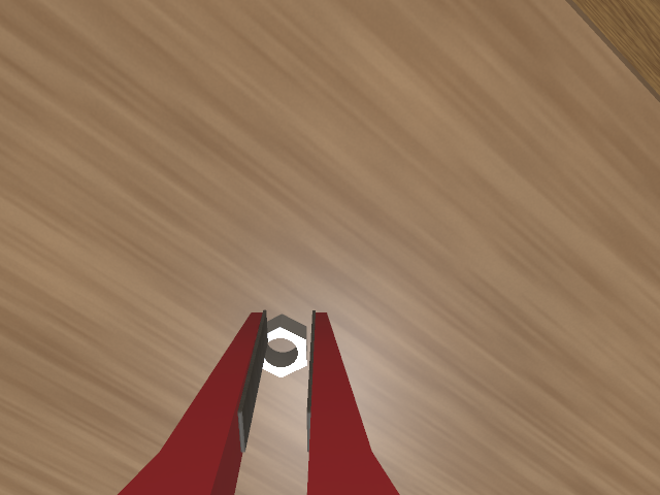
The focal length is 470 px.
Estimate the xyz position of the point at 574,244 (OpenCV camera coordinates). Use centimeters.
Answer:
(7.6, -0.1, 14.5)

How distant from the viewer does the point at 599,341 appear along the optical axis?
158 mm

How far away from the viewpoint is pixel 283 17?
4.72 inches

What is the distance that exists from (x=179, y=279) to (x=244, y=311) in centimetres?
2.2

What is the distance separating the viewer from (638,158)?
13.6 cm

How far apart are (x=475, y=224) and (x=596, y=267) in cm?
4.3

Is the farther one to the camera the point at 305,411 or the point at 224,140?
the point at 305,411

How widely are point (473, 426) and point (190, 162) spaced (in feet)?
0.435

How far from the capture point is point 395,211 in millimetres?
139

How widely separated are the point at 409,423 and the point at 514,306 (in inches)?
2.21

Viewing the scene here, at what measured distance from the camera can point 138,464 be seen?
0.172m

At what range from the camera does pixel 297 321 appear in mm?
152

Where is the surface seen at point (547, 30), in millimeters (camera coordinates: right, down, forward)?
(57, -57, 123)

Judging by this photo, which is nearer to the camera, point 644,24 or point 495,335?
point 495,335

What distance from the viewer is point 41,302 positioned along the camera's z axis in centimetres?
14.7

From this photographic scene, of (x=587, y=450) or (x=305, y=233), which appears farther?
(x=587, y=450)

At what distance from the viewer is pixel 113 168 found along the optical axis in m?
0.133
